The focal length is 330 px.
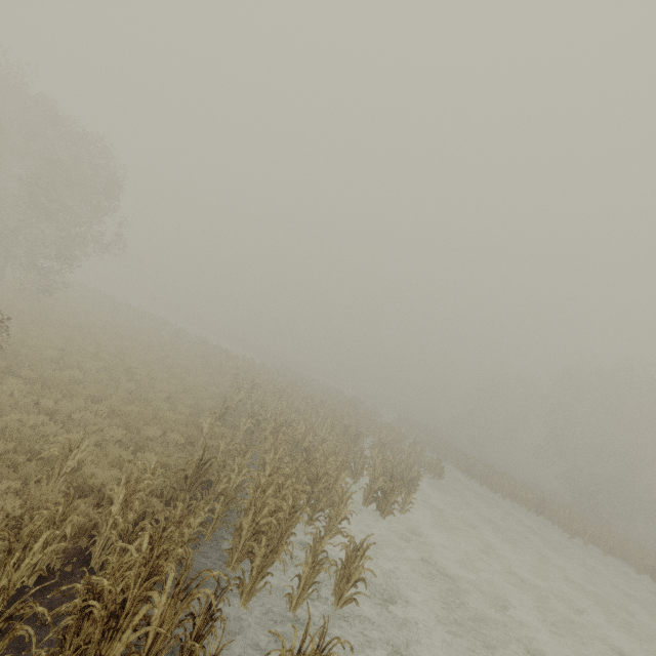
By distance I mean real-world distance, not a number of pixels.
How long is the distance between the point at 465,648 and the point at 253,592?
19.8 feet

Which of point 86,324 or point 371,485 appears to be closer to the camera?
point 371,485

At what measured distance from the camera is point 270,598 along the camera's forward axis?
22.7 ft

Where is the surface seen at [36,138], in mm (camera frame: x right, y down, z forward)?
(-18726, -12144, 21062)

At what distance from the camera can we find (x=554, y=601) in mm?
13281

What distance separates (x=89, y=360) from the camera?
15258 mm

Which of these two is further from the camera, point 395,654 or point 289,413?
point 289,413

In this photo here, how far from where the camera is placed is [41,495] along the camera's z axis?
594 cm

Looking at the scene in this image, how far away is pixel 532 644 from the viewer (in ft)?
32.0

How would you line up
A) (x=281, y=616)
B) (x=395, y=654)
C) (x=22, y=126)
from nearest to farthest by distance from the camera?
1. (x=281, y=616)
2. (x=395, y=654)
3. (x=22, y=126)

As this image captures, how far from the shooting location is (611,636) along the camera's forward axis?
491 inches

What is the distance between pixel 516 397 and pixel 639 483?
20.4 meters

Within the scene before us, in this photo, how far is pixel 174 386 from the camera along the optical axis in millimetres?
16344

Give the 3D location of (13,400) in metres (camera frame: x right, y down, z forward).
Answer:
(-8.90, 2.05, 9.29)

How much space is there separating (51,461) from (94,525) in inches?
86.1

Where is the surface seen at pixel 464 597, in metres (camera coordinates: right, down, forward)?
(4.43, 8.72, 10.62)

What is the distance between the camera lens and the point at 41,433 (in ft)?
25.9

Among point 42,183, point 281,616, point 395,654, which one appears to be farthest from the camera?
point 42,183

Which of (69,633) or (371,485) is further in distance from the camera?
(371,485)
